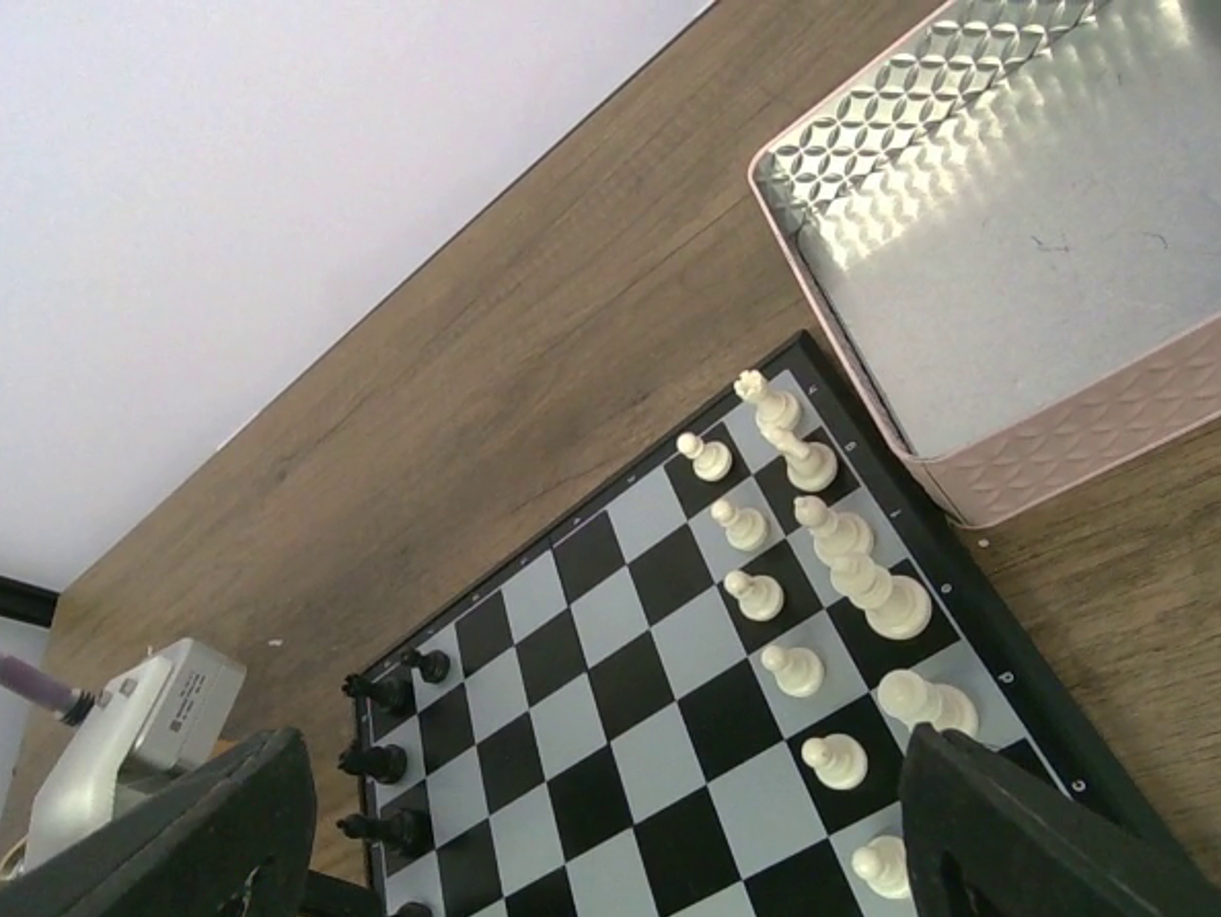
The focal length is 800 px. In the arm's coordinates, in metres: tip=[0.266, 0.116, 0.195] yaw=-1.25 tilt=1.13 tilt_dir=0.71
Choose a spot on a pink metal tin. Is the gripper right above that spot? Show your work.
Pink metal tin: at (1008, 247)
Spot straight below the gripper: (1022, 895)
Error right in the picture ≈ 0.051 m
Error up in the picture ≈ 0.210 m
Picture right, in the arm's axes = (cos(yaw), sin(yaw)) = (cos(-1.25), sin(-1.25)) = (0.315, -0.949)
Picture up, in the arm's axes = (-sin(yaw), cos(yaw)) = (0.949, 0.315)
Move = error right · picture right + error up · picture up = 0.051 · (0.315, -0.949) + 0.210 · (0.949, 0.315) = (0.215, 0.018) m
Goal = tip + move = (0.266, 0.116) + (0.215, 0.018) = (0.481, 0.134) m
Distance to move = √(0.215² + 0.018²) = 0.216 m
Lined up (within 0.02 m)? 0.216 ≥ 0.02, so no
